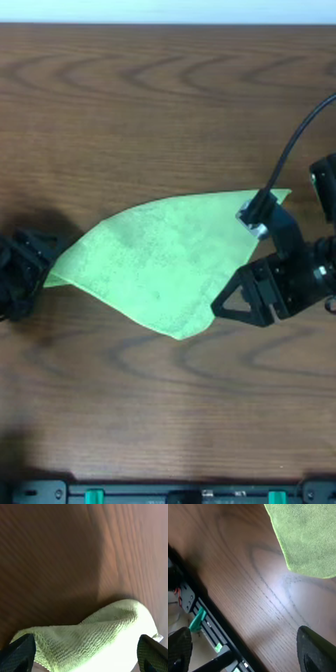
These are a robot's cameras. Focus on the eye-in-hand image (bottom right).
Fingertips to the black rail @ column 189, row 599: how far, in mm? Approximately 339 millimetres
